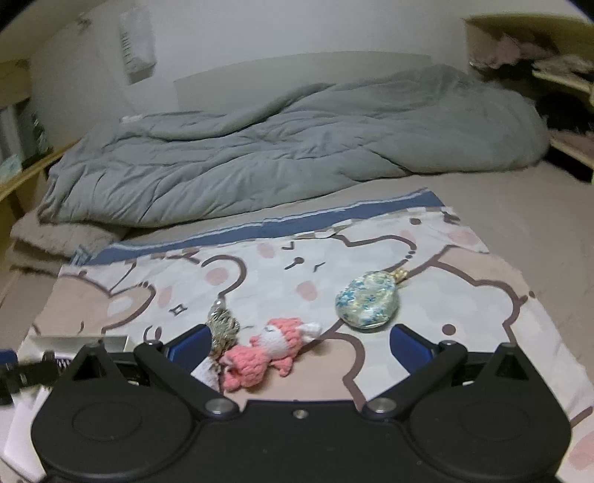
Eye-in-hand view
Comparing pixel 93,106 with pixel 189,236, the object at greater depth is pixel 93,106.
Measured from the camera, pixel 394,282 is 15 inches away.
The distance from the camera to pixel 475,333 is 12 inches.
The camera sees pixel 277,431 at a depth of 2 inches.
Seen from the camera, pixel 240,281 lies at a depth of 18 inches.
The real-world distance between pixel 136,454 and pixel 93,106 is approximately 58 inches.
